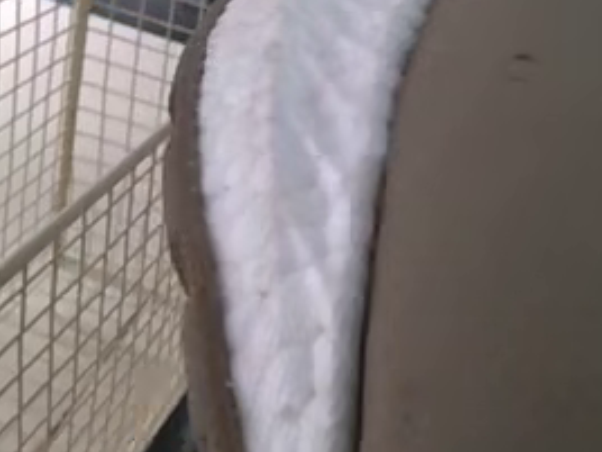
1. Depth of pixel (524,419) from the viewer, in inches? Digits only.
2.3
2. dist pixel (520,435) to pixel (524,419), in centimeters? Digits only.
0.1
